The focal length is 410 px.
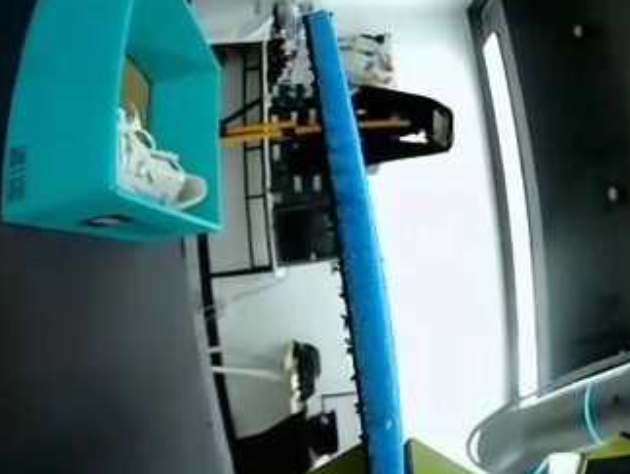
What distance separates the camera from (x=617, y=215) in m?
2.549

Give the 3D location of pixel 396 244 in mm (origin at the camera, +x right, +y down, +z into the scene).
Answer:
(635, 59, 3167)

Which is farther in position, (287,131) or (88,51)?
(287,131)

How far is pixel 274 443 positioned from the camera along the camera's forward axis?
204.6 centimetres

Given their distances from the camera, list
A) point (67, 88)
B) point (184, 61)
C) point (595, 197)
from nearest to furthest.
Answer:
point (67, 88) → point (184, 61) → point (595, 197)

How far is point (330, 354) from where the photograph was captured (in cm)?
312.3

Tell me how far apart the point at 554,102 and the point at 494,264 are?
4.893 feet

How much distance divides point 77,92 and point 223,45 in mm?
3366

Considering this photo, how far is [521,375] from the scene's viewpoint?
2883mm

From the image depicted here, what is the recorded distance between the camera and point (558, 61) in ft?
9.424

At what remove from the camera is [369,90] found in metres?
2.236

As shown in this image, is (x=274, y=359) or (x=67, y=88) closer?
(x=67, y=88)

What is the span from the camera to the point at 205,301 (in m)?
3.187

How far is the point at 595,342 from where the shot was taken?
2746 mm

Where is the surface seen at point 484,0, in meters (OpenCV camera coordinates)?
(1.432, -2.255, 3.150)

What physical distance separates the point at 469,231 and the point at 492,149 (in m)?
0.769

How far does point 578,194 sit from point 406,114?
66.12 inches

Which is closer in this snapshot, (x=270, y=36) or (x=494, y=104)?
(x=270, y=36)

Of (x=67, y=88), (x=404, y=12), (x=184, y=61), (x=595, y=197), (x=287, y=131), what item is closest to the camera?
(x=67, y=88)

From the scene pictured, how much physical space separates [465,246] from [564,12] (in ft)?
7.780

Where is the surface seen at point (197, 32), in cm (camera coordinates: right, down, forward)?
(-18.9, -31.0, 55.7)

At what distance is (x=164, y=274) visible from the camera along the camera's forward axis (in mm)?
744

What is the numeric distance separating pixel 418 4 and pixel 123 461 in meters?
3.923
